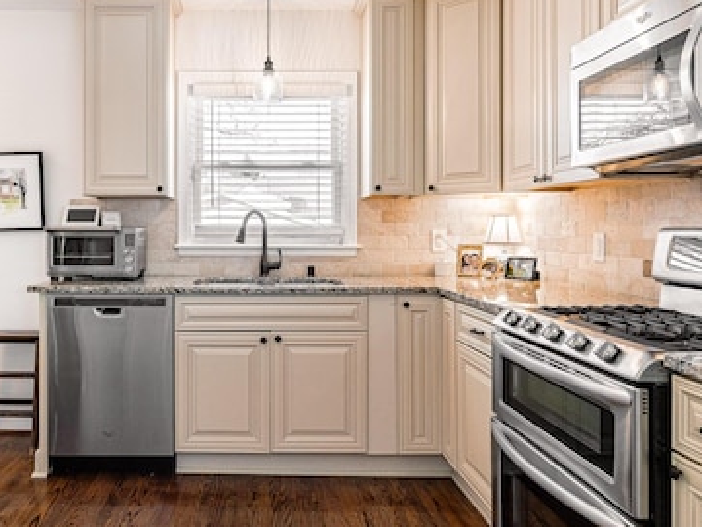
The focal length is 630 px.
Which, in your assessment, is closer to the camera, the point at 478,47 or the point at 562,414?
the point at 562,414

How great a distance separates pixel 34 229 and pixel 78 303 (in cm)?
91

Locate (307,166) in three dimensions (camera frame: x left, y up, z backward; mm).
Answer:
(279, 590, -3816)

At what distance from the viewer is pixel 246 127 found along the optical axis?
12.3 feet

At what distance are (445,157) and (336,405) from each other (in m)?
1.39

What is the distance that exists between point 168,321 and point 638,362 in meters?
2.18

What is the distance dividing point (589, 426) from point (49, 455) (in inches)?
99.0

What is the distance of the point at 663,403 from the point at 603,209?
1556mm

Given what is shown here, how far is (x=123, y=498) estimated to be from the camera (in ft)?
9.20

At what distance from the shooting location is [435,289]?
3.20 meters

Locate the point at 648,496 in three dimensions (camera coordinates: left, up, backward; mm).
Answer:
(-644, -513, -1521)

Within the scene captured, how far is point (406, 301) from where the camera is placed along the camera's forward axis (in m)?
3.21

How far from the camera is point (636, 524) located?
60.4 inches

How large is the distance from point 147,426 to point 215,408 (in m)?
0.35

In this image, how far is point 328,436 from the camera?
3.18 metres

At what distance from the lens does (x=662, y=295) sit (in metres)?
2.30

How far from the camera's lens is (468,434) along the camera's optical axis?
2.86 meters

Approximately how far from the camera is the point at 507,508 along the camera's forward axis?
7.26 ft

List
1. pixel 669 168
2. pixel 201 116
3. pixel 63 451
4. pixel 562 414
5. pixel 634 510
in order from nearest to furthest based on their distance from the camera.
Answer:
pixel 634 510
pixel 562 414
pixel 669 168
pixel 63 451
pixel 201 116

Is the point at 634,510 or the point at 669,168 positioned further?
the point at 669,168

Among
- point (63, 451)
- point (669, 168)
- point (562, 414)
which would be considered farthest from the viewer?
point (63, 451)

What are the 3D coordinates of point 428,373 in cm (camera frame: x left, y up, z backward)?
(-36, -54, -322)
